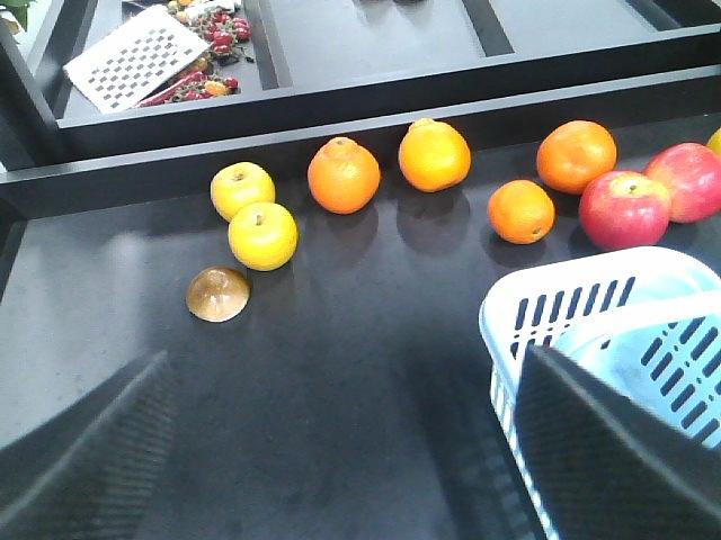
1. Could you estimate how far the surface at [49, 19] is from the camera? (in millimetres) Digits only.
1002
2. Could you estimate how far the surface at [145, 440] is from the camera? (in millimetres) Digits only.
93
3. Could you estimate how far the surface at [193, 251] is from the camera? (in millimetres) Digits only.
704
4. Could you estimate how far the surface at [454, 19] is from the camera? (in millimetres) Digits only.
1047
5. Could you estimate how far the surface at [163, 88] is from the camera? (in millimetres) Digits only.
924
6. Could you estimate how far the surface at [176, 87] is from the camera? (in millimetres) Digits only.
910
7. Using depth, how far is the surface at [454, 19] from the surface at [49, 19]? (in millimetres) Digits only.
736
